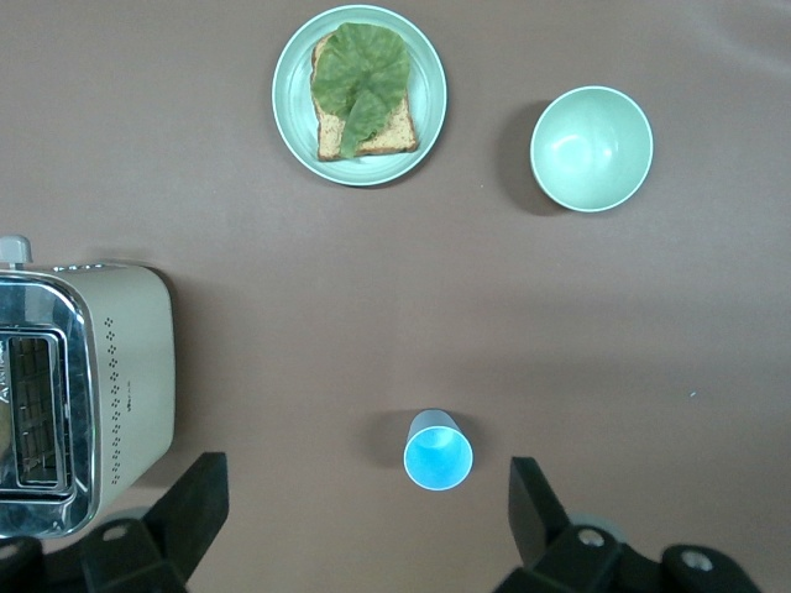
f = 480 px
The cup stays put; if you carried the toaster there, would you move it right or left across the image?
right

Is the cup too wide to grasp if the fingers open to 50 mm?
yes

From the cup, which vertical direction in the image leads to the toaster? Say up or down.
up

